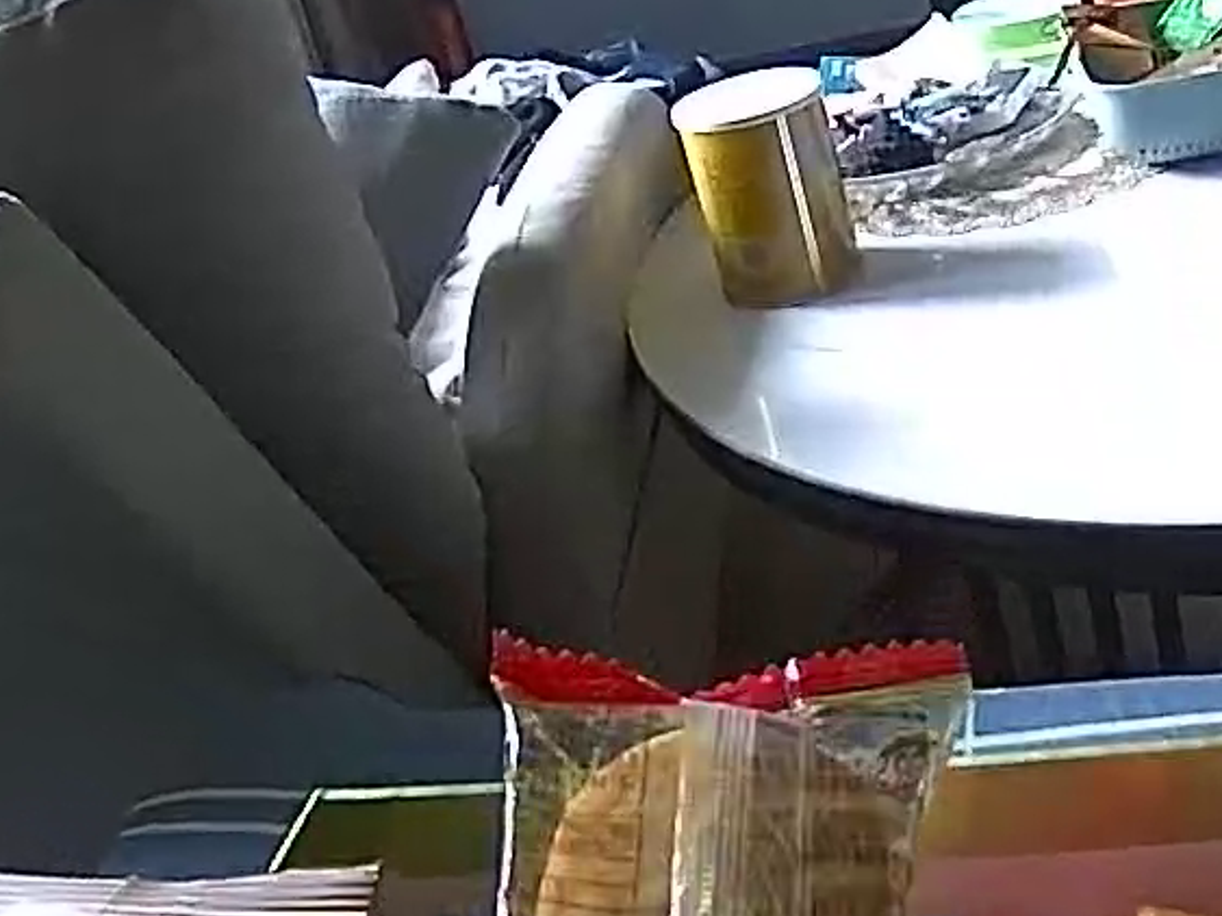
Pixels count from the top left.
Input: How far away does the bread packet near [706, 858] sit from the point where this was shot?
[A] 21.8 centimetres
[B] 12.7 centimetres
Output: B
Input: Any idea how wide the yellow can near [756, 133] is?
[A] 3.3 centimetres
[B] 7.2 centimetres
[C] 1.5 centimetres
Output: B
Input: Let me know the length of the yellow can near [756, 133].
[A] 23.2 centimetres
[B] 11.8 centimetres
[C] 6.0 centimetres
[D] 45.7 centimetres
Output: B
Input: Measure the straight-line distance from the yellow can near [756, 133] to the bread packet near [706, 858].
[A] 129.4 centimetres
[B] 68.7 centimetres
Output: B
